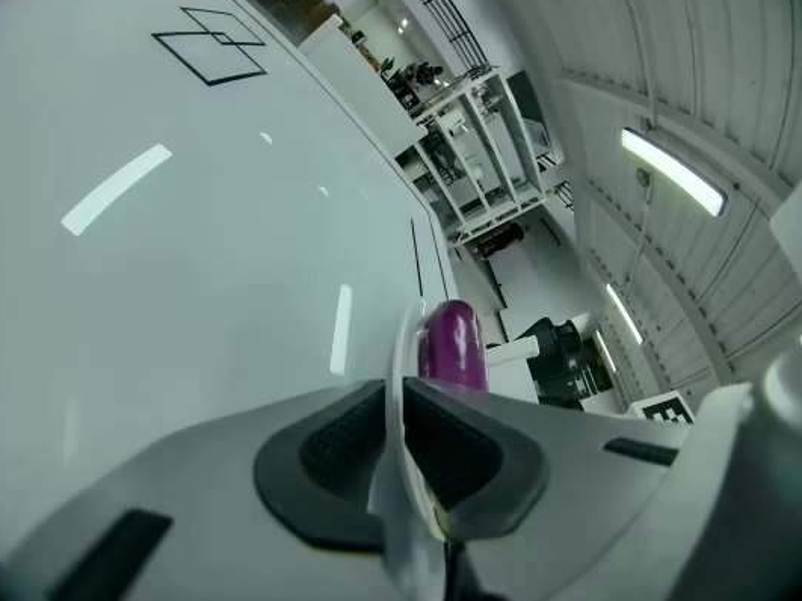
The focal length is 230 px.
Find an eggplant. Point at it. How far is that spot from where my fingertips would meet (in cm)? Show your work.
Where the fingertips would meet: pixel (410, 374), depth ~ 11.0 cm
Eggplant: pixel (452, 337), depth ~ 14.7 cm
Ahead = object depth - fingertip depth = 14.7 - 11.0 = 3.7 cm
Right of the fingertips ~ 3.1 cm
Down from the fingertips ~ -0.8 cm
Total distance = sqrt(ahead**2 + right**2 + down**2) = sqrt(3.7**2 + 3.1**2 + (-0.8)**2) = 4.9 cm
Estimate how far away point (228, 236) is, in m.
0.091
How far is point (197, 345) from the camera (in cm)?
6.4
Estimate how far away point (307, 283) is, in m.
0.121
